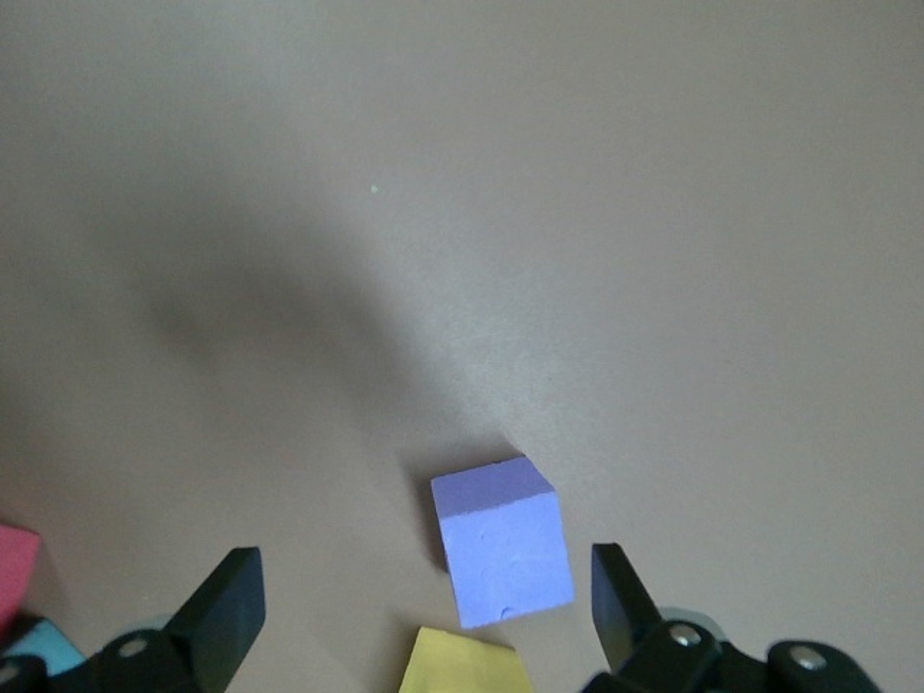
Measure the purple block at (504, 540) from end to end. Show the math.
Real size ≈ 7.6 cm
Endpoints: (488, 465), (520, 614)
Size in pixels = √((520 - 488)² + (614 - 465)²) = 152 px
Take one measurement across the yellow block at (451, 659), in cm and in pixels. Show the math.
Real size ≈ 6.4 cm
Endpoints: (410, 659), (520, 659)
Size in pixels = 520 - 410 = 110 px
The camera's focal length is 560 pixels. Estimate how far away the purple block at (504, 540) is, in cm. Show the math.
Distance = focal length · real size / size in pixels = 560 · 7.6 / 152 = 28.0 cm
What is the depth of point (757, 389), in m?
0.337
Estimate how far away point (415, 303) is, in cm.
30.5
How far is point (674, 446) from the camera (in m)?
0.333
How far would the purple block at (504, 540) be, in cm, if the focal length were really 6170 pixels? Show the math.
Distance = focal length · real size / size in pixels = 6170 · 7.6 / 152 = 308.5 cm
